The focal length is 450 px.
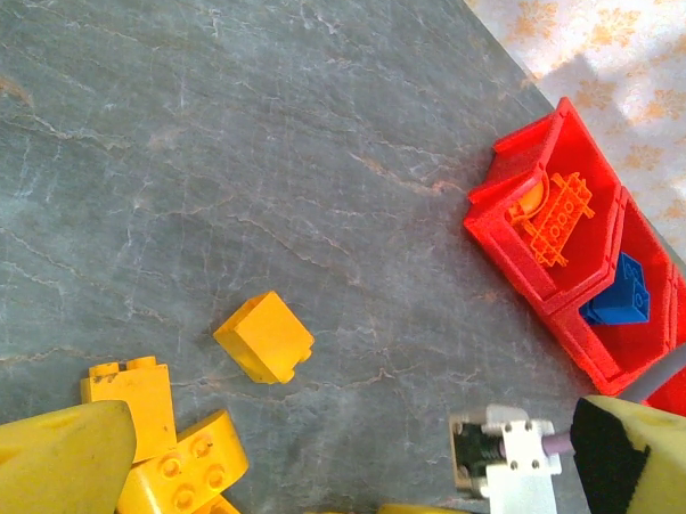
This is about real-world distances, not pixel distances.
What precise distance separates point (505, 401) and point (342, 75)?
0.312 m

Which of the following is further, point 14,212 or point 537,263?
point 537,263

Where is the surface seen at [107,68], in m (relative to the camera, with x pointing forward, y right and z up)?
(0.253, -0.134, 0.107)

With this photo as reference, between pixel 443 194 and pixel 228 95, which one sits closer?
pixel 228 95

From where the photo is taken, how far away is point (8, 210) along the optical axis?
0.209 m

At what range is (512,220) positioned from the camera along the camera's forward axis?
0.418 m

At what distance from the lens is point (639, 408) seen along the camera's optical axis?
8.1 cm

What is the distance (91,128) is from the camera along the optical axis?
240mm

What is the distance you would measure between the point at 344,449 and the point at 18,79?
10.85 inches

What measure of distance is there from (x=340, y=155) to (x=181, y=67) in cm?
12.5

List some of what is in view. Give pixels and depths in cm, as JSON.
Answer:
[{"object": "blue lego", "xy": [619, 298], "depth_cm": 43.1}]

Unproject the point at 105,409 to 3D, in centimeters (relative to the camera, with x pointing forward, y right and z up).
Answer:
(8.8, -4.7, -3.0)

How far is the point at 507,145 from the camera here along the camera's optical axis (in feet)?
1.520

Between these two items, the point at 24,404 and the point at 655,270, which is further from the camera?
the point at 655,270

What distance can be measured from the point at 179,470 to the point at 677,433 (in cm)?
19.7

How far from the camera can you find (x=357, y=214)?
13.41 inches

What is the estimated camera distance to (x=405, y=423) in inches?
12.52

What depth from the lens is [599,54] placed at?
0.568 metres
